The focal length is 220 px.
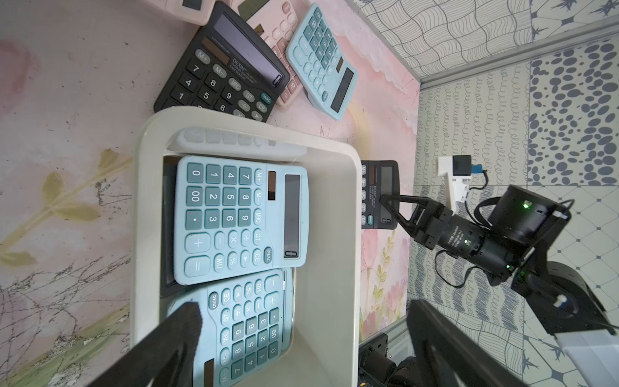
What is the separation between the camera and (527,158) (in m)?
0.597

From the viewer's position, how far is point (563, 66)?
564 millimetres

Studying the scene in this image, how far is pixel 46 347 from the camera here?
19.2cm

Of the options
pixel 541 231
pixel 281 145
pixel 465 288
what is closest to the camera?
pixel 281 145

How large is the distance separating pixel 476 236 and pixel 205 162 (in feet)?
1.271

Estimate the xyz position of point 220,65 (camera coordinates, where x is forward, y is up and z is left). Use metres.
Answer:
(0.263, 0.146, 0.109)

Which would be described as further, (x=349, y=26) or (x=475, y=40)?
(x=475, y=40)

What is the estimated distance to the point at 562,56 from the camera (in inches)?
22.29

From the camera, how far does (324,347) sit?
287 mm

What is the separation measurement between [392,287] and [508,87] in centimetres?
62.8

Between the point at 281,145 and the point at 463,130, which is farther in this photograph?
the point at 463,130

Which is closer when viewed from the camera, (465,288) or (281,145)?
(281,145)

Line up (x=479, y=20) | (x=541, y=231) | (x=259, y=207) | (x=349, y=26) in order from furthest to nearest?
(x=479, y=20) > (x=349, y=26) > (x=541, y=231) > (x=259, y=207)

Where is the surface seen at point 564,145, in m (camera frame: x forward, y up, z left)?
(0.551, 0.111, -0.621)

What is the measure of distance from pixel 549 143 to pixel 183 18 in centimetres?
81.7

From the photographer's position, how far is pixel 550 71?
0.580m

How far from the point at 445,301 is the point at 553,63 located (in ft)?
2.207

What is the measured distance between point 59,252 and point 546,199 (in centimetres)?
55.3

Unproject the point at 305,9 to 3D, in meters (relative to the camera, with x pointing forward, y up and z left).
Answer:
(0.386, 0.306, 0.007)

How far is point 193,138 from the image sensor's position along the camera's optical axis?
158 millimetres

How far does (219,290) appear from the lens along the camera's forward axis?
24.7 cm

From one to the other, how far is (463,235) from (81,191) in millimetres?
477

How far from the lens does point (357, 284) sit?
262 millimetres
